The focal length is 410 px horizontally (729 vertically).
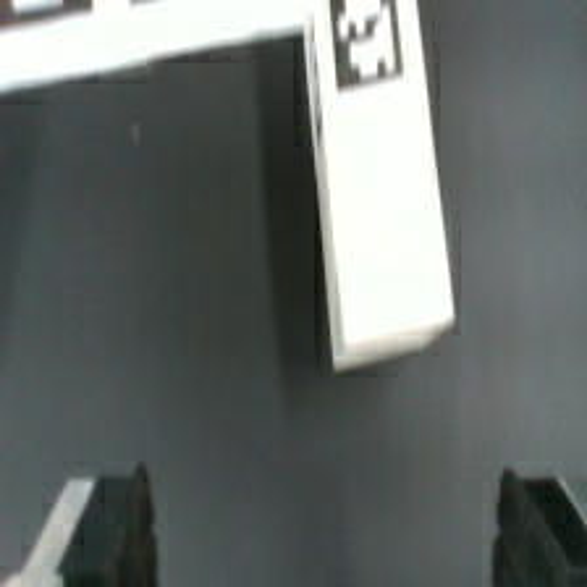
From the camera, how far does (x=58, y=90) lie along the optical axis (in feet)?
0.488

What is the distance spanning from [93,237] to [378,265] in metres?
0.097

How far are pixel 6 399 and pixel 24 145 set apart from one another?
50 mm

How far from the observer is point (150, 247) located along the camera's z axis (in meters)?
0.142

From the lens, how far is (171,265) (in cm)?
14.2

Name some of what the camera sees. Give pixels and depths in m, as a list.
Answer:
- tagged leg (389,224): 0.117 m
- dark table (158,341): 0.139 m

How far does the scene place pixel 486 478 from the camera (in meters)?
0.134

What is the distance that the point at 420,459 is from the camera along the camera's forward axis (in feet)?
0.441

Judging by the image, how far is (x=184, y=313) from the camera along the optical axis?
140 mm

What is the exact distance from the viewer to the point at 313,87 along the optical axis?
13.8cm

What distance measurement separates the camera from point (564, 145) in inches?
5.86

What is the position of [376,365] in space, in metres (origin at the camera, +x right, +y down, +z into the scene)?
(0.026, 0.014, 0.138)

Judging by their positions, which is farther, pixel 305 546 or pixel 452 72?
pixel 452 72

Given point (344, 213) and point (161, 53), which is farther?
point (161, 53)

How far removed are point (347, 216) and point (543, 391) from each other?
0.252 feet

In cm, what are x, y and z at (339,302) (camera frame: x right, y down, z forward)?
(1.2, 0.2, 11.7)

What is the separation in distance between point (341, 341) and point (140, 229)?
74mm
